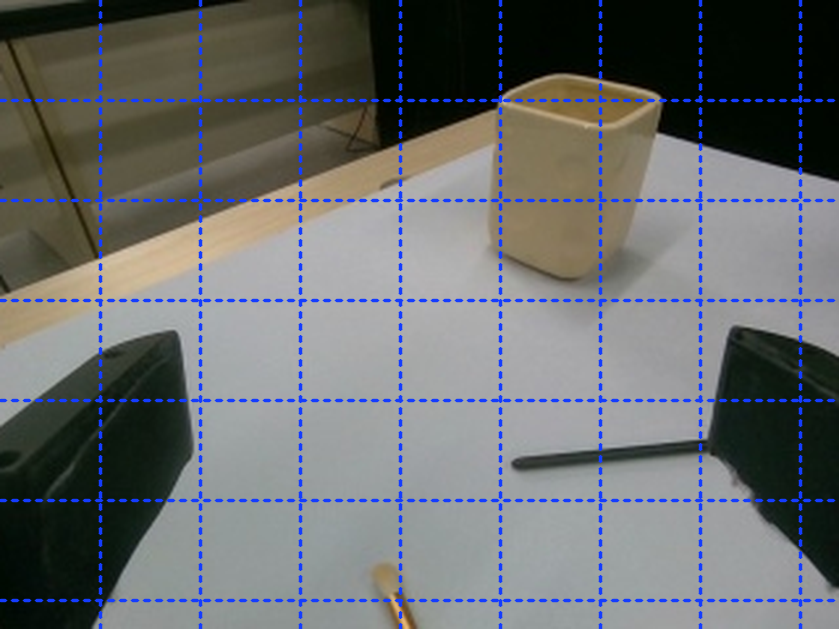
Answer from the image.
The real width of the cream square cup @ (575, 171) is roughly 0.10 m.
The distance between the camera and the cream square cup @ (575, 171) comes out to 0.33 m.
